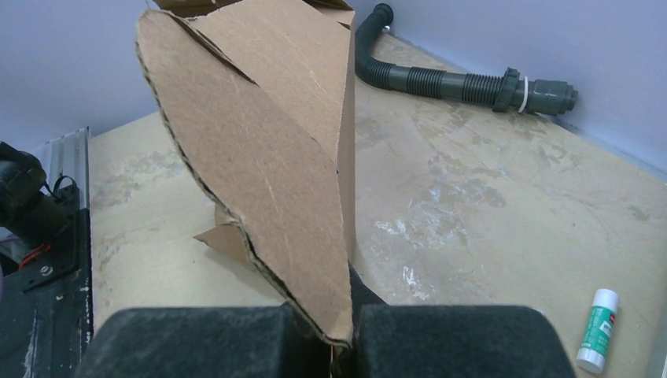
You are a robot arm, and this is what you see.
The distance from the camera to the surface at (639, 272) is 0.36 m.
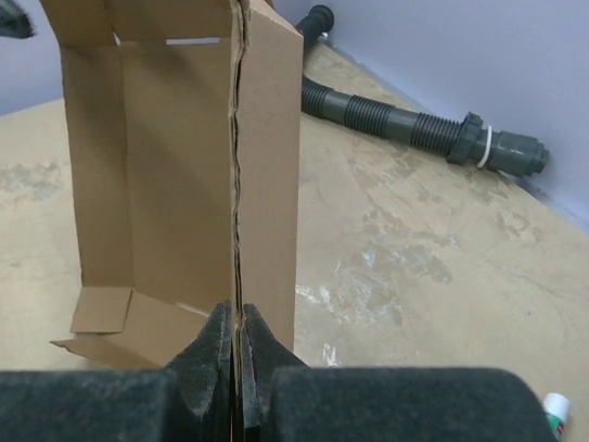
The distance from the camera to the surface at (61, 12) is 0.37 m.
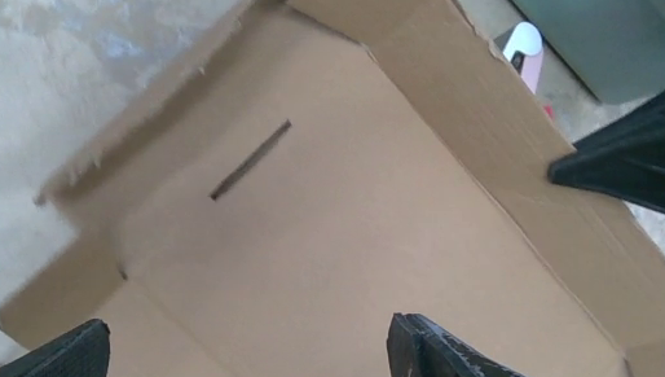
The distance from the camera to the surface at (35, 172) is 0.28 m.
